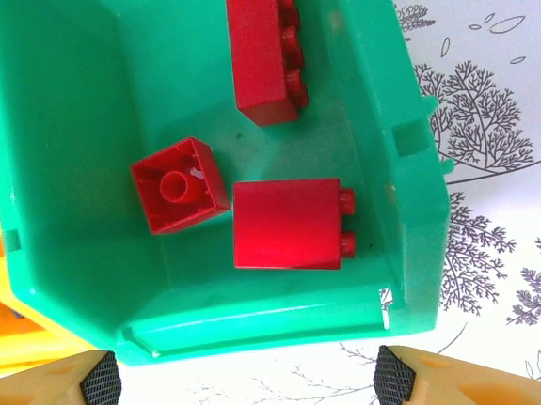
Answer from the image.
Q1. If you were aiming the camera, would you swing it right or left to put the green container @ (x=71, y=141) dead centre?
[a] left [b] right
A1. a

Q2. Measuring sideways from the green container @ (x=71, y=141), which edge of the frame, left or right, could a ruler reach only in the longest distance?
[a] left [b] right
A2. b

